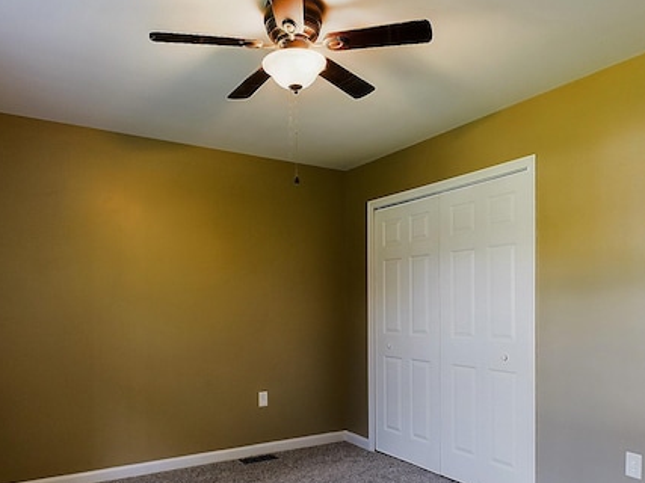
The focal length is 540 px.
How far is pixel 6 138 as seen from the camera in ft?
11.3

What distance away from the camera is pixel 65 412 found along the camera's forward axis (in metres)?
3.46

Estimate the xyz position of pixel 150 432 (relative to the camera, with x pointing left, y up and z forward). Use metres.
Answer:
(1.20, -1.33, 3.71)

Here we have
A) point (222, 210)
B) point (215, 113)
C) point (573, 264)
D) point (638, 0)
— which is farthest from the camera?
point (222, 210)

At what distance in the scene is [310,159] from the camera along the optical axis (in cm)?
442

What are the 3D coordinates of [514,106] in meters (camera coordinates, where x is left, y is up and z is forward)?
(-1.12, 0.79, 3.21)

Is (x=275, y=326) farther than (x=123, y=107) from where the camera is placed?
Yes

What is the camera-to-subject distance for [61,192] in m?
3.56

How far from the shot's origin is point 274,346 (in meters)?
4.28

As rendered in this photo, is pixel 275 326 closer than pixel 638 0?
No

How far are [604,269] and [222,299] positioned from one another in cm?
260

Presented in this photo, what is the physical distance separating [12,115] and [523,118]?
10.2 ft

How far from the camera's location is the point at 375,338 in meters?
4.31

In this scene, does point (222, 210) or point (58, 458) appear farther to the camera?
point (222, 210)

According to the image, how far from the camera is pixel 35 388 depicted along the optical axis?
3388mm

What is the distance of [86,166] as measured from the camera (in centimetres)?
365

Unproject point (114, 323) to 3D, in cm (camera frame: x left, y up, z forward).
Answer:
(141, -56, 366)

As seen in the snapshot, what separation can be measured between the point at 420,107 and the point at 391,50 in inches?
31.0

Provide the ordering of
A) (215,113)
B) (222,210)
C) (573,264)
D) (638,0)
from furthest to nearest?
(222,210), (215,113), (573,264), (638,0)

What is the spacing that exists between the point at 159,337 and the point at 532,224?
258cm

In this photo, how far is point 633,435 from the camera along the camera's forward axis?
8.12ft

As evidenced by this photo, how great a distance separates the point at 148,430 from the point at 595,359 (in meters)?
2.87

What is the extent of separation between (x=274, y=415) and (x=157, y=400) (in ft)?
3.08
